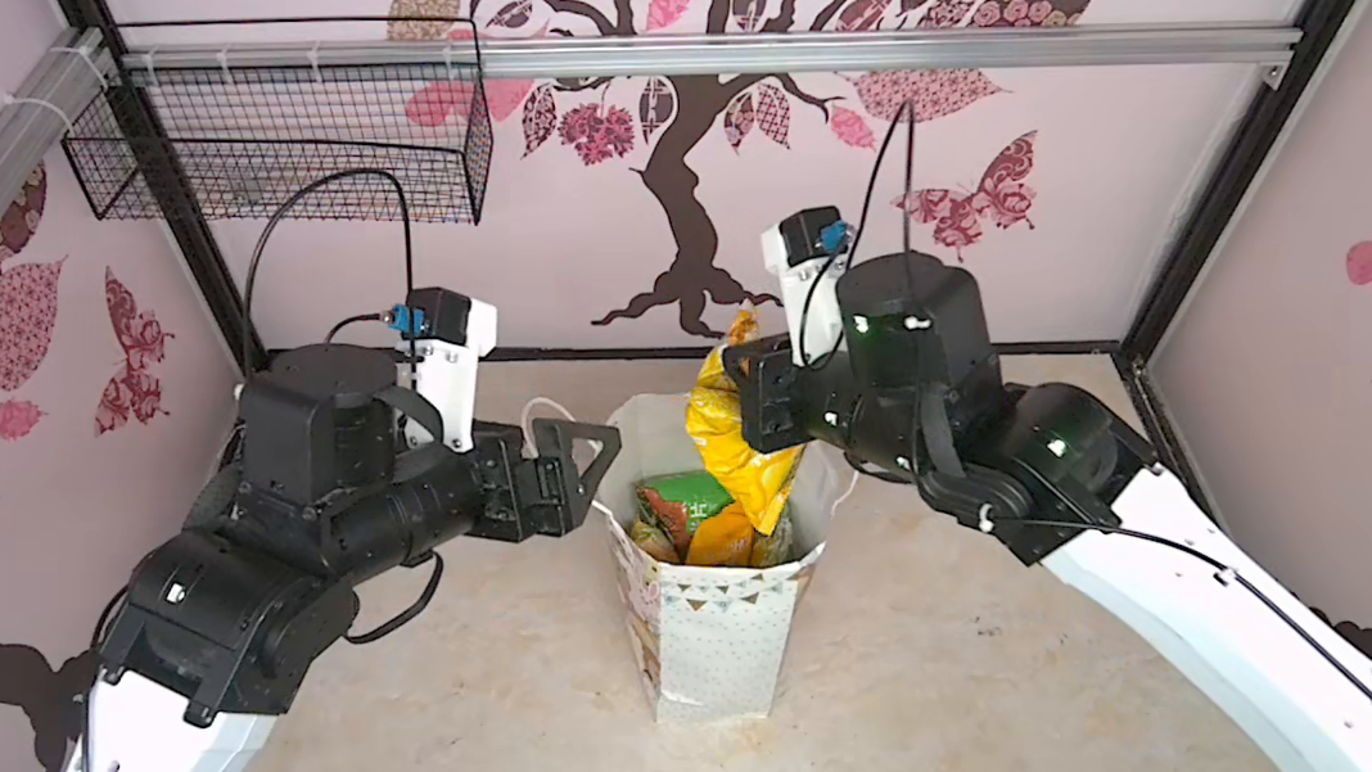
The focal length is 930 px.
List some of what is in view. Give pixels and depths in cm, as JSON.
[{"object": "black wire basket", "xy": [382, 126], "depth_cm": 109.3}]
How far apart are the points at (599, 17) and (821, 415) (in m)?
0.580
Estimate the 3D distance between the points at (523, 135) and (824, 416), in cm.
63.5
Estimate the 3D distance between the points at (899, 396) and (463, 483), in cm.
24.5
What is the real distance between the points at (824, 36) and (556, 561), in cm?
62.7
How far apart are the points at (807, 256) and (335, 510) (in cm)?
30.3
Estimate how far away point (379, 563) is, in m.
0.487
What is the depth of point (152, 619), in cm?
40.8
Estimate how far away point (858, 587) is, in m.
1.010
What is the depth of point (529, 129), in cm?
103.7
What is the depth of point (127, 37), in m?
0.934
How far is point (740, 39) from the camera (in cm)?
95.6
